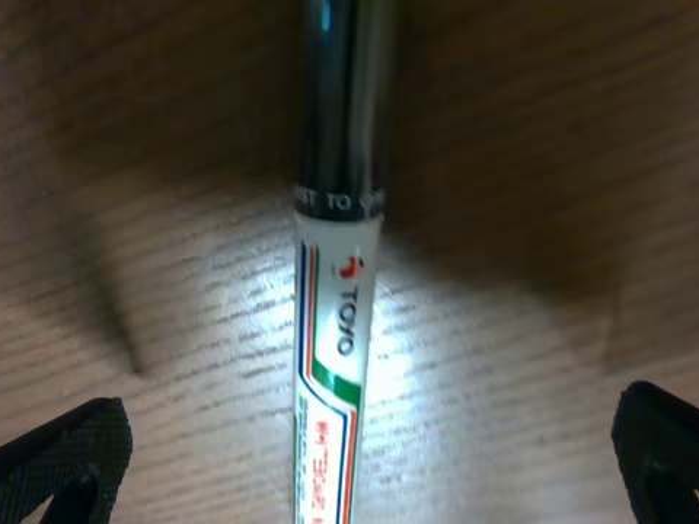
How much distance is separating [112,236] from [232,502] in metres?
0.078

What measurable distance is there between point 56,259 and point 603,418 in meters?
0.127

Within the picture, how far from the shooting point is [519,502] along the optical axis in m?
0.123

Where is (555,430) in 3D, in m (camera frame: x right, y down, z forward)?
(0.050, 0.040, 0.113)

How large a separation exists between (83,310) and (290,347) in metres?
0.045

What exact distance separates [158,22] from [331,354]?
6.4cm

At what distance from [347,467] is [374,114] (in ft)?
0.245

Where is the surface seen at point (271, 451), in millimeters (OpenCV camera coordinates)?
(-19, 47, 118)

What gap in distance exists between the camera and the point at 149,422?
11.4 cm

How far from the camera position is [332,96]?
0.071 metres

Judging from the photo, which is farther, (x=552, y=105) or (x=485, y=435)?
(x=485, y=435)

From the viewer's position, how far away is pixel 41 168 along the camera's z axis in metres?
0.089

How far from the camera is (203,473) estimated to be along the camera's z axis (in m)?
0.121

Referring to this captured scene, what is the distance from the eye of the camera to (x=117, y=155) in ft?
0.287

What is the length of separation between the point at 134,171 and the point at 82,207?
0.045 feet

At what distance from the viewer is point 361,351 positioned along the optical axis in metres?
0.090

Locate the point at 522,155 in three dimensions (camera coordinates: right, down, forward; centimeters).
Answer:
(3.1, -2.0, 8.6)

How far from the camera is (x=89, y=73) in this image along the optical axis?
81 millimetres

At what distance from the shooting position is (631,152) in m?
0.085

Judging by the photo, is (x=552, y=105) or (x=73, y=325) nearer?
(x=552, y=105)
